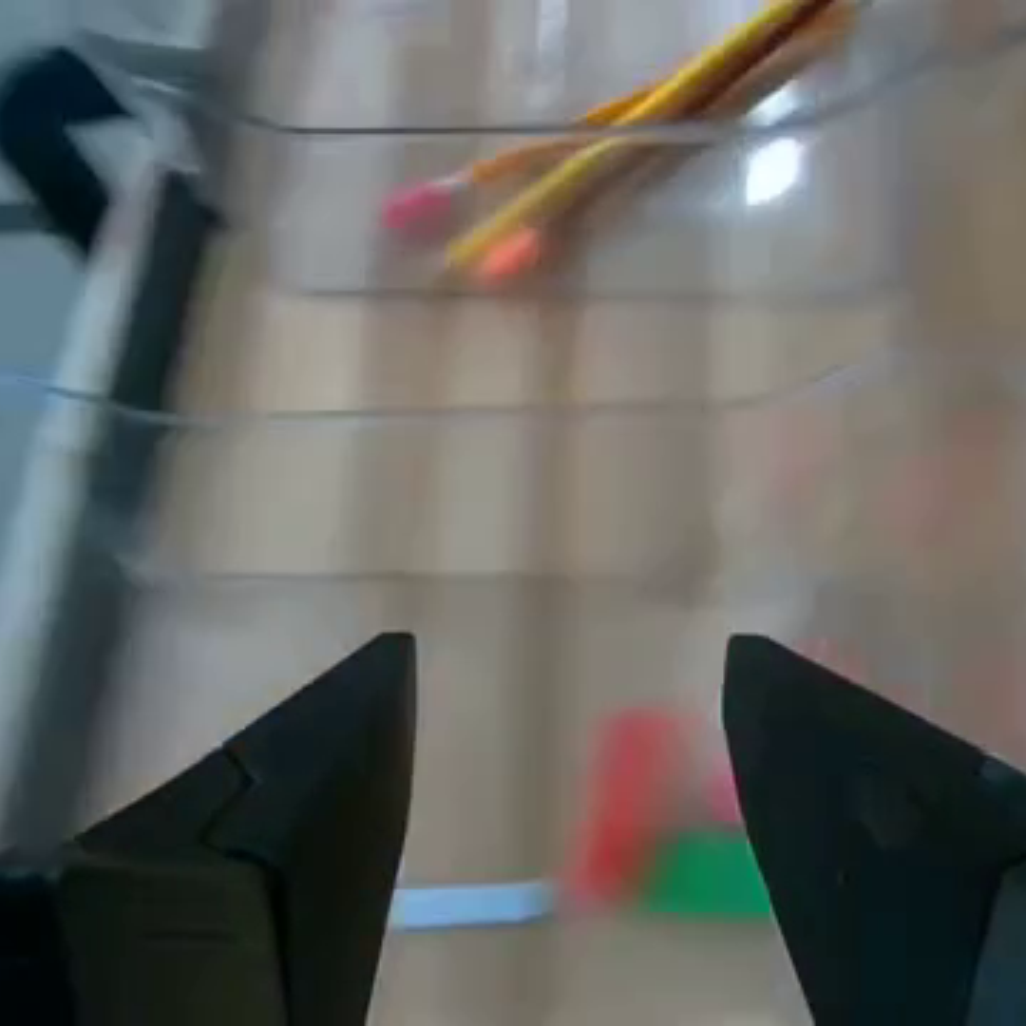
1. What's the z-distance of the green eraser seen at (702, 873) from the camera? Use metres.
0.232 metres
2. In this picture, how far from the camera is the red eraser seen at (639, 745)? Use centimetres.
24.8 centimetres
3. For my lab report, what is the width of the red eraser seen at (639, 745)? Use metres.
0.019 metres
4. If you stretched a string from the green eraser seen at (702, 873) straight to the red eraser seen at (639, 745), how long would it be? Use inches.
1.4 inches
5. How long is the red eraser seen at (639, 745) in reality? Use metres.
0.051 metres
